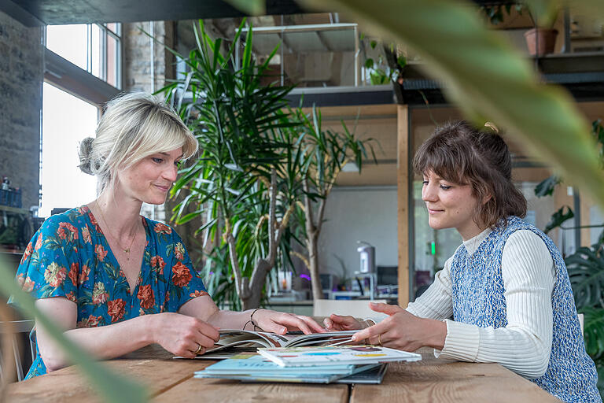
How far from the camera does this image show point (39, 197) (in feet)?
14.4

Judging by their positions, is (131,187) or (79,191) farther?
(79,191)

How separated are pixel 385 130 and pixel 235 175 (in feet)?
15.5

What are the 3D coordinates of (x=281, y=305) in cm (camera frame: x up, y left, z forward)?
(-117, 23, 713)

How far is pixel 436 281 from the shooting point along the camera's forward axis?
206 centimetres

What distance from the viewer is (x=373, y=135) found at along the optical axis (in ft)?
28.8

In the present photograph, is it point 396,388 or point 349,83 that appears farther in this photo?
point 349,83

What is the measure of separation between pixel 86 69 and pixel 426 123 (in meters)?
3.76

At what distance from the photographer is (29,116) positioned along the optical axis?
4.30m

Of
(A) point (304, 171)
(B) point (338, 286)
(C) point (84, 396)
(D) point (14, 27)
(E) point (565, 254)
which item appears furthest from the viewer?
(B) point (338, 286)

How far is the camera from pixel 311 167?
6277mm

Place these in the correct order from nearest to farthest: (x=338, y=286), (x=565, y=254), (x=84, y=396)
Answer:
(x=84, y=396) → (x=565, y=254) → (x=338, y=286)

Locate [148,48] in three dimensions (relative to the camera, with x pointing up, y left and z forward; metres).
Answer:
(1.84, 1.85, 7.56)

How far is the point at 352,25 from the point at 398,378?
299 inches

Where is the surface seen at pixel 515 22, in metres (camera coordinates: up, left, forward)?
(2.35, -2.81, 8.25)

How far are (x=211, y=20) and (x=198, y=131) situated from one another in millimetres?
5569

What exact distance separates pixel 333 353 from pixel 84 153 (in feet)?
4.31

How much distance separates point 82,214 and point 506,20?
776 centimetres

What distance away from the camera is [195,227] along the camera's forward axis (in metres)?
8.20

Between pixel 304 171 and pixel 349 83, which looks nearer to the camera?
pixel 304 171

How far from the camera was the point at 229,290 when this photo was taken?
5.18 meters

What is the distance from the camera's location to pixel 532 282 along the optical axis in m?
1.44

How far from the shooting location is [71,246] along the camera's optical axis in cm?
174
